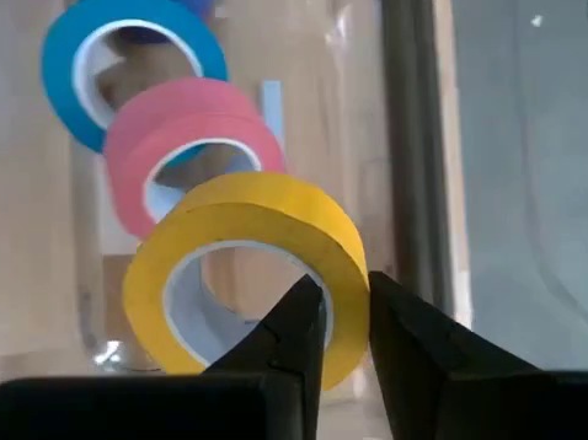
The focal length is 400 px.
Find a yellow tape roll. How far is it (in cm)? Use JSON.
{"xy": [261, 210], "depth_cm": 8.9}
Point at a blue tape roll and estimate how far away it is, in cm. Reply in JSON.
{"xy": [75, 23], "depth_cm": 13.0}
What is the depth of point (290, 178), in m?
0.104
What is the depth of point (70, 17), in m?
0.129
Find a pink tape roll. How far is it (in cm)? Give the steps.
Location: (190, 113)
Edges: (110, 180), (256, 111)
Apparent size = sqrt((256 - 110)**2 + (180 - 111)**2) = 161 px
Physical size ~ 5.5 cm
Distance = focal length * physical size / apparent size = 400 * 5.5 / 161 = 13.7 cm
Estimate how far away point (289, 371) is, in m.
0.060
